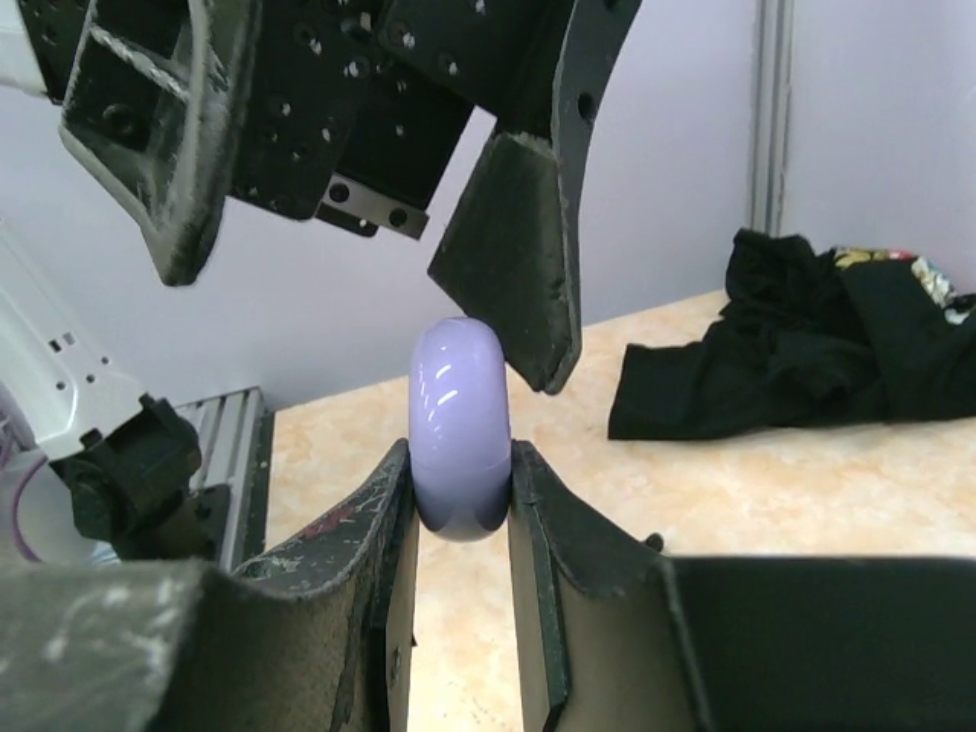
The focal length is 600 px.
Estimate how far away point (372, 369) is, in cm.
81.0
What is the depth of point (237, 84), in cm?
9.7
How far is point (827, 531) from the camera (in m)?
0.43
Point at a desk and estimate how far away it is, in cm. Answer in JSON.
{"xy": [793, 496], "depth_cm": 46.6}
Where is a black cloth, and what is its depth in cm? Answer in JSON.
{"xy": [822, 343], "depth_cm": 51.5}
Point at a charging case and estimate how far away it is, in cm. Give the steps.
Position in the image: (461, 427)
Edges: (460, 317), (460, 542)
Span in pixels = 542 - 317 = 225 px
Actual span ≈ 4.7 cm
Distance from the camera = focal length × actual span / span in pixels = 600 × 4.7 / 225 = 12.5 cm
